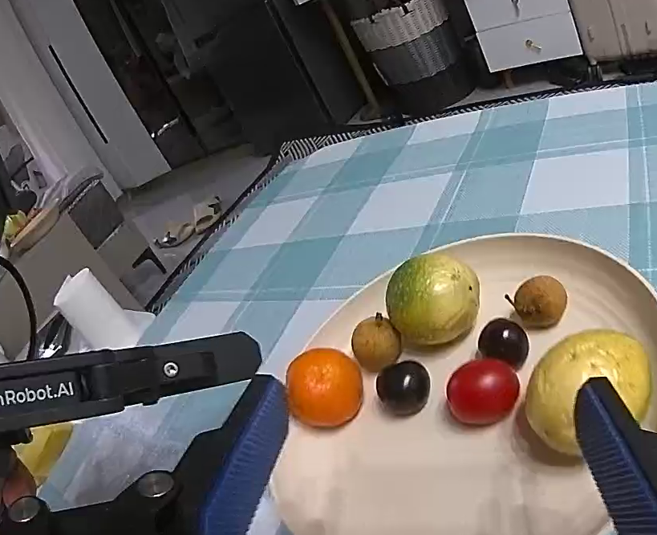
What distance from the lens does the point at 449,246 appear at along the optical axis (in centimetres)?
29.2

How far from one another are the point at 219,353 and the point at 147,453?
7.61 inches

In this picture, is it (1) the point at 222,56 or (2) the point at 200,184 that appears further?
(2) the point at 200,184

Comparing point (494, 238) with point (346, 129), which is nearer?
point (494, 238)

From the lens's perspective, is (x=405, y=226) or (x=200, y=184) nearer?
(x=405, y=226)

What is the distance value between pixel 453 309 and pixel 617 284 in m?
0.084

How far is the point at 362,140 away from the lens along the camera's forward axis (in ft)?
1.923

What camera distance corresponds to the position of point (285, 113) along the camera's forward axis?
2.402 metres

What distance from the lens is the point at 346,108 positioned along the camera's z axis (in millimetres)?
2317

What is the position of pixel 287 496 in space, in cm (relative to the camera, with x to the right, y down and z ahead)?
(-2.3, 10.7, 21.6)

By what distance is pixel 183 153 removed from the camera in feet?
10.792

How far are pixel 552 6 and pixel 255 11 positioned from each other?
1.275 metres

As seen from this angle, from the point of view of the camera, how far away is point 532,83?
169.4 centimetres

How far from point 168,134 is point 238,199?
1189 millimetres

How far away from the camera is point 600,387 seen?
0.099 meters

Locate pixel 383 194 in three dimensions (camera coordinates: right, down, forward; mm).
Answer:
(50, -67, 451)

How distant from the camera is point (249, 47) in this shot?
2.181 m
